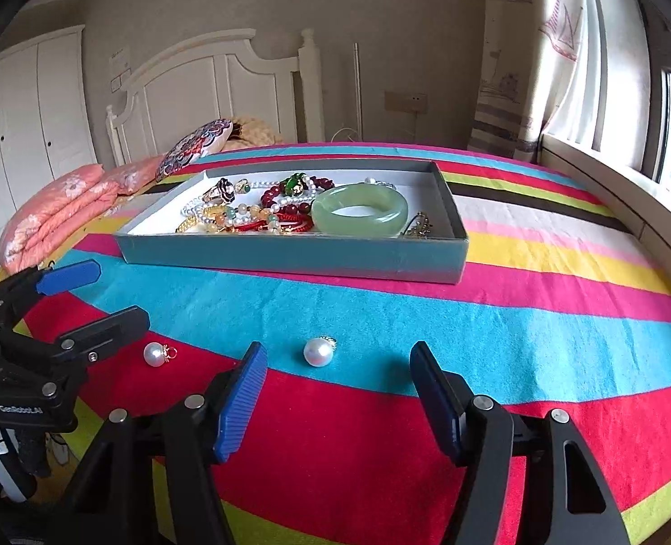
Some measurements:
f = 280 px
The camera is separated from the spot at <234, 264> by 19.0 cm.
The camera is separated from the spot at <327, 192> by 23.9 cm.
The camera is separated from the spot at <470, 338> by 13.3 cm.
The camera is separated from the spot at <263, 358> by 11.4 cm.
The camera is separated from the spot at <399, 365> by 12.5 cm.
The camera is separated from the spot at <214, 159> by 52.8 cm.
